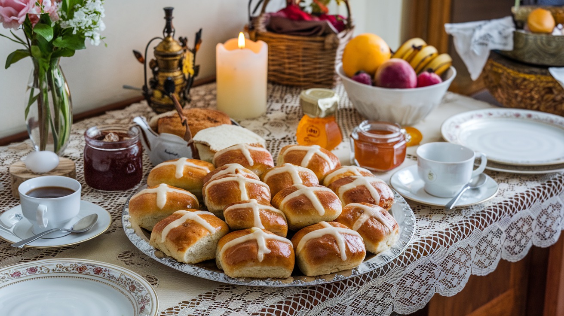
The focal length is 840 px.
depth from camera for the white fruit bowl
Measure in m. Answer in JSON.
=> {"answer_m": 1.45}
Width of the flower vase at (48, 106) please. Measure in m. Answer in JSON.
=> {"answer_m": 0.07}
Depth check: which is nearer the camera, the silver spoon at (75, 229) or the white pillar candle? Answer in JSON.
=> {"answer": "silver spoon"}
